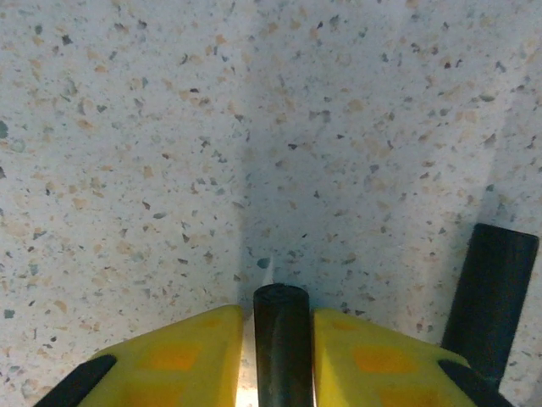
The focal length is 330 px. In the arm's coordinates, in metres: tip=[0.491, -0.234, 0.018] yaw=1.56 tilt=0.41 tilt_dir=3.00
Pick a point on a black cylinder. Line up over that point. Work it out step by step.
Black cylinder: pixel (283, 331)
Where the gripper would land: (275, 324)
Gap right in the image ≈ 0.002 m
Gap up in the image ≈ 0.002 m
Image right, in the arm's axes = (cos(yaw), sin(yaw)) = (cos(1.56), sin(1.56)) = (0.011, 1.000)
Image up, in the arm's axes = (-sin(yaw), cos(yaw)) = (-1.000, 0.011)
Move = gap right × image right + gap up × image up = 0.002 × (0.011, 1.000) + 0.002 × (-1.000, 0.011) = (-0.002, 0.002) m
Goal = tip + move = (0.491, -0.234) + (-0.002, 0.002) = (0.489, -0.232) m
Length of the move = √((-0.002)² + 0.002²) = 0.003 m
Lined up before the move (within 0.02 m)? 0.003 < 0.02, so yes
